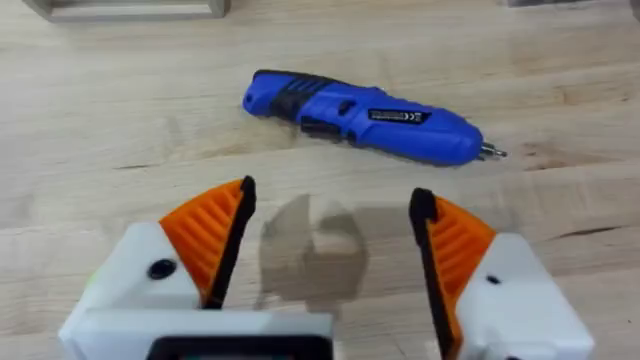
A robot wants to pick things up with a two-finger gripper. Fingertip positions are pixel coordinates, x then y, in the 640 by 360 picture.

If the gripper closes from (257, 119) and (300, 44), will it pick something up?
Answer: No

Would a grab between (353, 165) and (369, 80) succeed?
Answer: Yes

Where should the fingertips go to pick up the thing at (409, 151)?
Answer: [[348, 157], [370, 85]]

